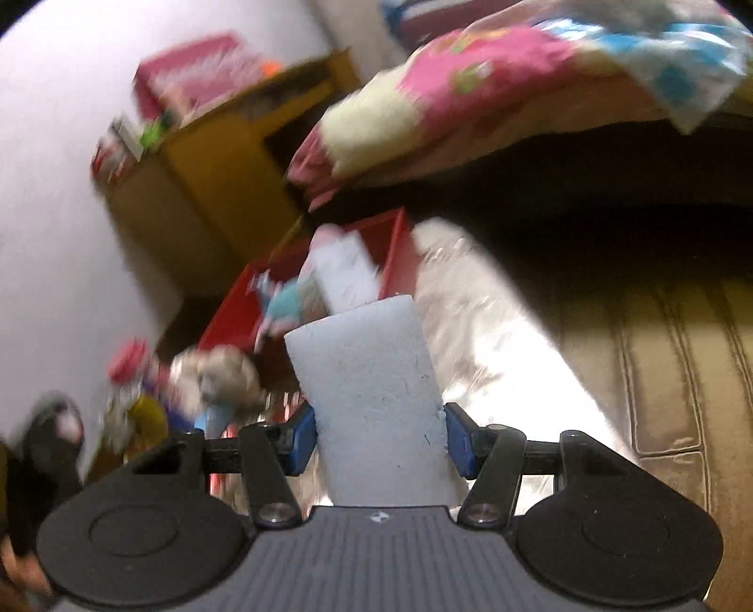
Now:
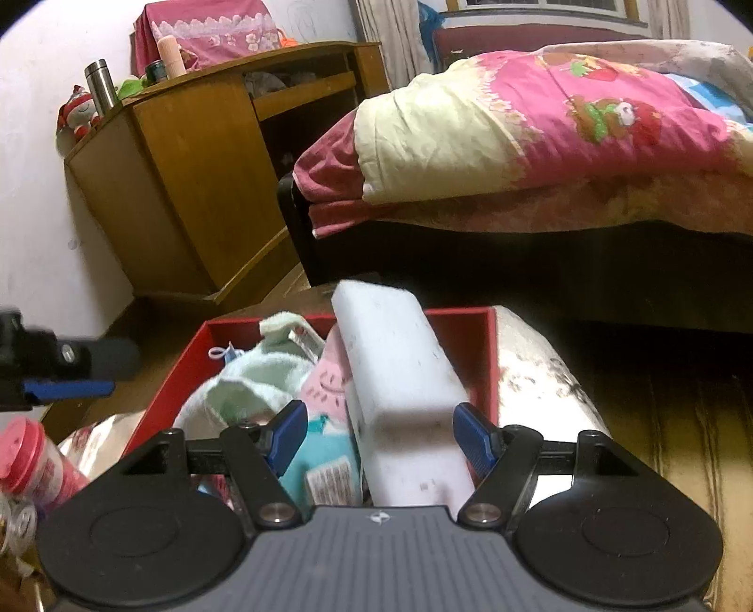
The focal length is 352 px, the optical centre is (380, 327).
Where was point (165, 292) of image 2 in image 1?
[210, 288]
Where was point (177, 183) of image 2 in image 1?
[207, 198]
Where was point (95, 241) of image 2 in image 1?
[143, 260]
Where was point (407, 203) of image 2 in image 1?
[364, 171]
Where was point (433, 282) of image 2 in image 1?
hidden
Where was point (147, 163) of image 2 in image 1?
[180, 187]
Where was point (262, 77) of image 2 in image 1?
[254, 103]
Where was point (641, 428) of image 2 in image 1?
[599, 307]
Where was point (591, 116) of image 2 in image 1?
[459, 80]
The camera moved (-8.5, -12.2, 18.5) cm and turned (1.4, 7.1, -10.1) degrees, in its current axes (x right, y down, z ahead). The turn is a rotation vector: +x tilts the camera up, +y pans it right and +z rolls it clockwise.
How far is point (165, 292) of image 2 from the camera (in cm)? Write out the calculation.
Same point in image 1: (210, 288)
Lens distortion: too large to triangulate
Depth by eye ≈ 86.0 cm
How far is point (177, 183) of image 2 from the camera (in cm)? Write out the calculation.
Same point in image 1: (207, 198)
Lens distortion: too large to triangulate
Depth by eye ≈ 61.0 cm
